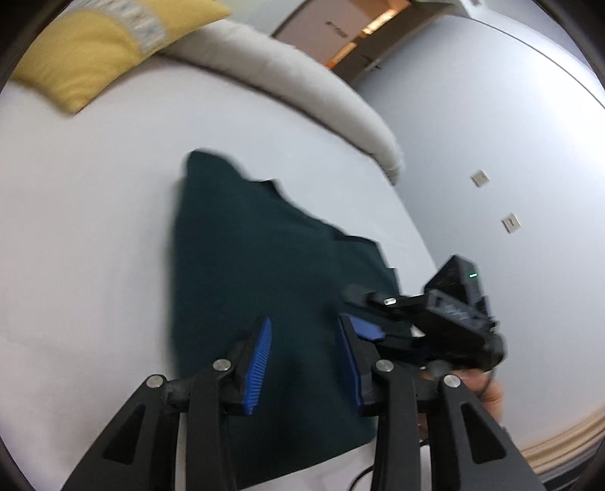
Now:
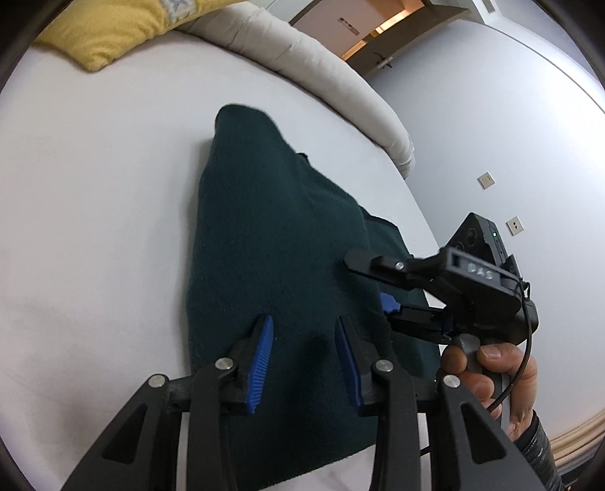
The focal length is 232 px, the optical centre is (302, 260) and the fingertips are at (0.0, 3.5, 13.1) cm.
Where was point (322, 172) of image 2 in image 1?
[292, 199]
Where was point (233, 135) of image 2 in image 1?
[199, 182]
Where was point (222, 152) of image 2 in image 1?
[192, 198]
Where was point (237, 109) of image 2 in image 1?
[201, 157]
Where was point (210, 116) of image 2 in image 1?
[179, 161]
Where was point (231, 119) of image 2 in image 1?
[196, 167]
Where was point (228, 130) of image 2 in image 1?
[195, 178]
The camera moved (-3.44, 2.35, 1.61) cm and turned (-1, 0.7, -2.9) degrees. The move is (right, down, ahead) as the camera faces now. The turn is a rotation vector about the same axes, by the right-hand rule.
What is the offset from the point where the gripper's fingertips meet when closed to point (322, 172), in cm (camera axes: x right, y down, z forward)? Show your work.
Match in image 1: (292, 199)
Lens distortion: too large to triangulate
Estimated depth ≈ 31.7 cm
Right of the camera ≈ 3.0 cm
Down from the camera ≈ -12.8 cm
Offset = (right, down, depth) - fingertips = (3.0, -12.8, 31.7) - (0.0, 3.5, 13.1) = (3.0, -16.3, 18.6) cm
Would the fingertips close on that exact spot? no
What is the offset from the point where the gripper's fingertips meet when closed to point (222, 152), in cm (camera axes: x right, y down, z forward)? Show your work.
Match in image 1: (192, 198)
Lens distortion: too large to triangulate
Estimated depth ≈ 15.5 cm
Right of the camera ≈ -6.1 cm
Down from the camera ≈ -8.2 cm
Offset = (right, down, depth) - fingertips = (-6.1, -8.2, 15.5) - (0.0, 3.5, 13.1) = (-6.1, -11.7, 2.4) cm
Would the fingertips close on that exact spot? no
